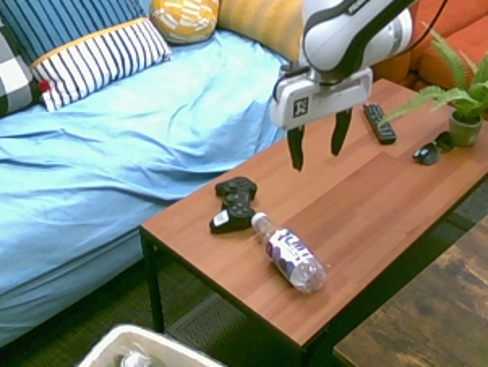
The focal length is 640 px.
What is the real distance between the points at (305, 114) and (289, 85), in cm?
6.2
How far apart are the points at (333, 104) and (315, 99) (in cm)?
4.3
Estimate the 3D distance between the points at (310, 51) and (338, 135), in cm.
29.0
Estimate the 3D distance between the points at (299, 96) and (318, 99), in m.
0.046
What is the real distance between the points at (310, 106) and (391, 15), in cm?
27.7
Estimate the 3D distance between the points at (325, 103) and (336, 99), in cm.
2.5
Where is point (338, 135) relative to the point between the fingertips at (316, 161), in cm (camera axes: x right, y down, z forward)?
3.7, -4.6, -0.6
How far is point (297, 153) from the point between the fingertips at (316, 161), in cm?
6.7
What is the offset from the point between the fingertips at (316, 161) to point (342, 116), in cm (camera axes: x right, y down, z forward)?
4.3, -8.0, -2.9
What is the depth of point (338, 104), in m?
1.094
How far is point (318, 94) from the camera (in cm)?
105.8
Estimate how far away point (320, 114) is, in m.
1.077
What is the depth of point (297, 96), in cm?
102.5
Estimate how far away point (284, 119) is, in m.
1.030
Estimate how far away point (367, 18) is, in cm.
82.7
